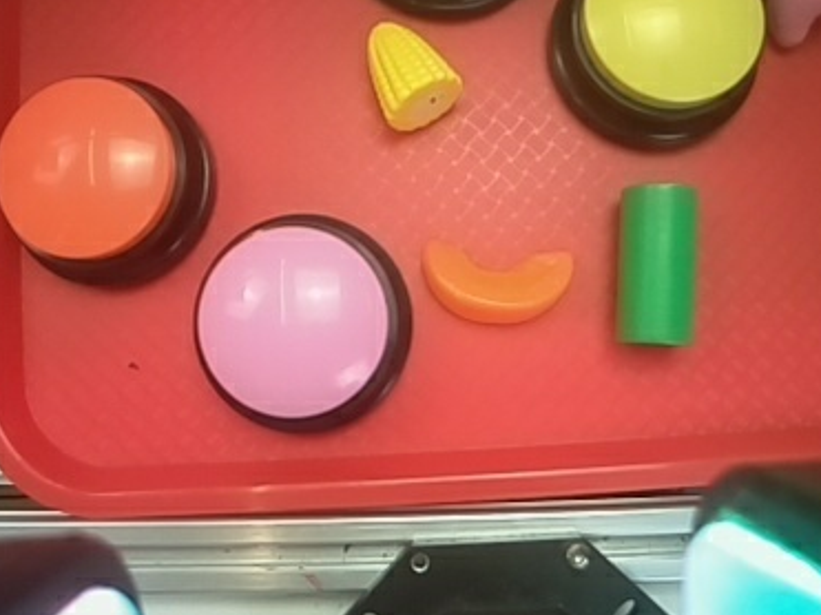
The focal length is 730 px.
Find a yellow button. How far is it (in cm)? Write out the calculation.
Pixel: (673, 12)
Endpoints: (583, 21), (762, 21)
Size in the image = 762 − 583 = 179 px
Physical size ≈ 6.9 cm
Distance from the camera = focal length × physical size ÷ size in the image = 730 × 6.9 ÷ 179 = 28.1 cm
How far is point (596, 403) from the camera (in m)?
0.297
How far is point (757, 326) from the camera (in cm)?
30.1
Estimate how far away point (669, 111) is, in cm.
28.0
